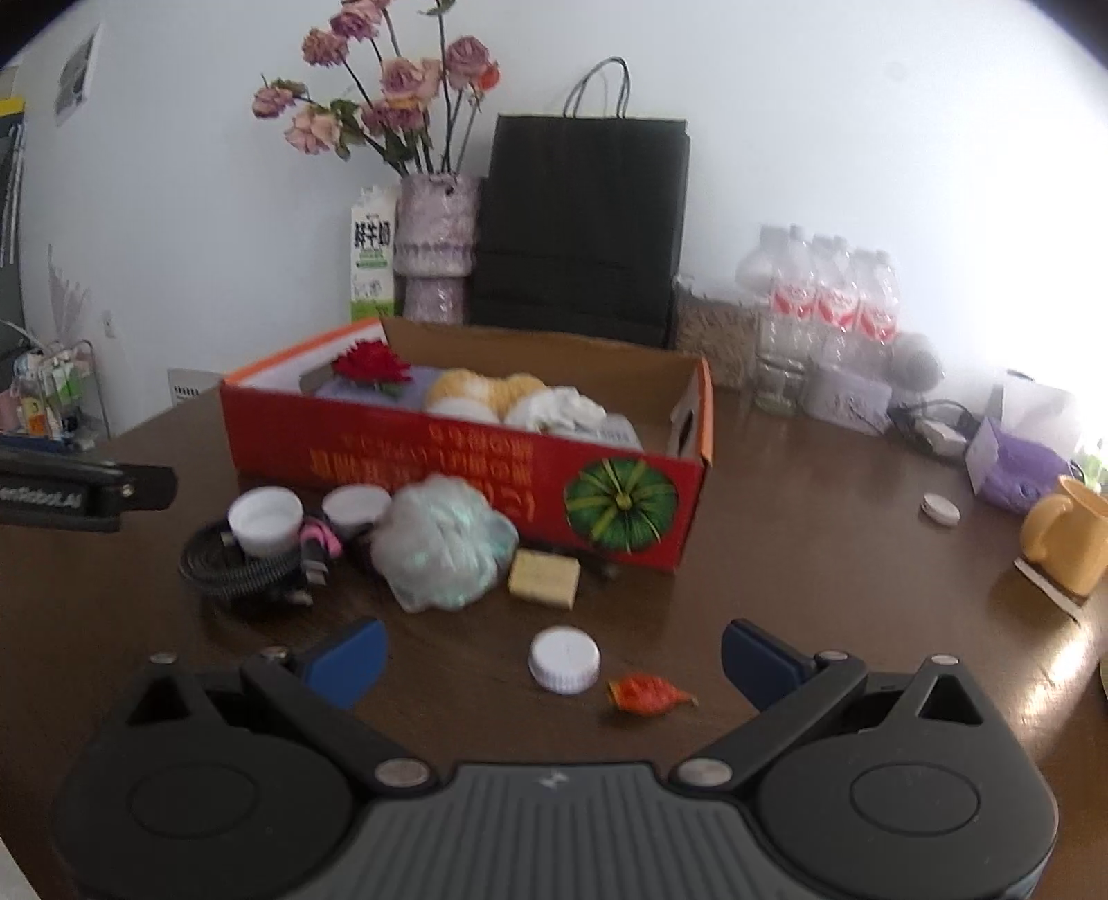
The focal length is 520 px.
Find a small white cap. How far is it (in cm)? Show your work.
Location: (563, 664)
Endpoints: (529, 660), (599, 660)
Size in the image = 599 - 529 = 70 px
Real size ≈ 3.0 cm
Distance from the camera = focal length * real size / size in the image = 520 * 3.0 / 70 = 22.3 cm
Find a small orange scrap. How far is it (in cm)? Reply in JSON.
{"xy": [640, 695], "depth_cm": 19.6}
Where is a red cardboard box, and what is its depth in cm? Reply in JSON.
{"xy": [617, 504], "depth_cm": 27.0}
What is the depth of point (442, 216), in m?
0.61
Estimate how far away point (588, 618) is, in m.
0.25
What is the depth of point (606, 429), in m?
0.34
